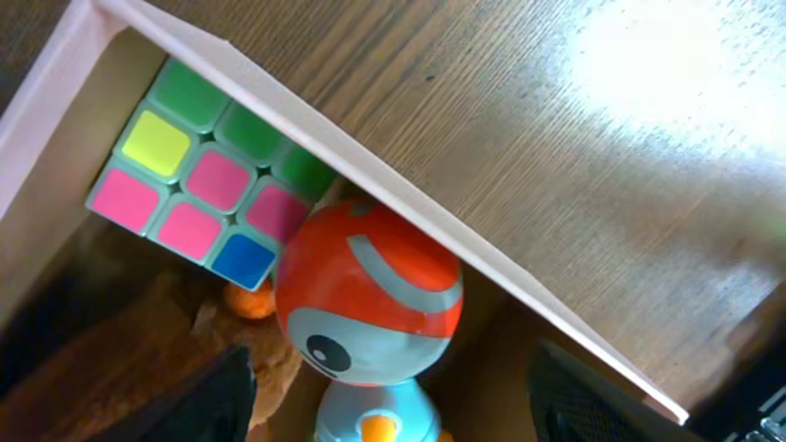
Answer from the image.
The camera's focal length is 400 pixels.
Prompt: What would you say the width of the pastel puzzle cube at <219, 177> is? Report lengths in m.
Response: 0.019 metres

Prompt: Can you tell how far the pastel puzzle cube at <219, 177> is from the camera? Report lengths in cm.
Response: 11.8 centimetres

